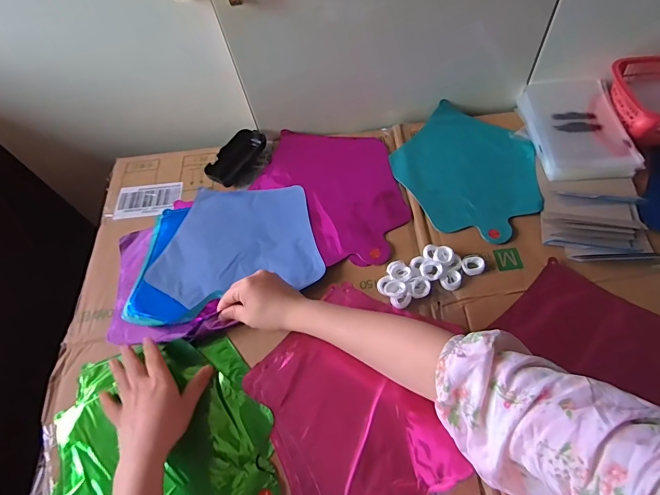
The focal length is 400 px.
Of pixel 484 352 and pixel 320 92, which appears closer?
pixel 484 352

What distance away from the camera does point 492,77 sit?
70.7 cm

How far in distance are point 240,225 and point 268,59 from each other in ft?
0.893

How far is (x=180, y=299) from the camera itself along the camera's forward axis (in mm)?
562

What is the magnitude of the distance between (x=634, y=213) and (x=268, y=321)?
0.543 meters

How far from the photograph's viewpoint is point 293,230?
59.6 cm

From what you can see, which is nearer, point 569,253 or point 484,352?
point 484,352

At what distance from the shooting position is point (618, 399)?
277 millimetres

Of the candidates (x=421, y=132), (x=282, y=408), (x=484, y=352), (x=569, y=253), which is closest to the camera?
(x=484, y=352)

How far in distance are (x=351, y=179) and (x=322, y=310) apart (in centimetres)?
26.9

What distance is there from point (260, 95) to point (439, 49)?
33.8 centimetres

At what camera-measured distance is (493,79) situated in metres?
0.707

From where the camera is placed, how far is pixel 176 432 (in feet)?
1.430

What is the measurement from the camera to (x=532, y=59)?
64.3 cm

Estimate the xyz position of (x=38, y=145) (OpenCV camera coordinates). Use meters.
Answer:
(-0.541, -0.192, 0.800)

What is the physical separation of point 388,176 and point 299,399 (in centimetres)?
35.7

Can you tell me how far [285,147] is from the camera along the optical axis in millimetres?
693

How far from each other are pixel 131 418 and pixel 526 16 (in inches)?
30.19

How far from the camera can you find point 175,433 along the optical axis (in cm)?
43.4

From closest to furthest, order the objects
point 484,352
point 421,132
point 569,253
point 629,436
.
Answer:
point 629,436 < point 484,352 < point 569,253 < point 421,132

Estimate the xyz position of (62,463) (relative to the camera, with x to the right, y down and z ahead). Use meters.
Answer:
(-0.301, 0.245, 0.482)

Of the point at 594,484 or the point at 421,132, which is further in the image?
the point at 421,132

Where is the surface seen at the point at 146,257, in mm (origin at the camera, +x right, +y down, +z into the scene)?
(-263, 14, 605)
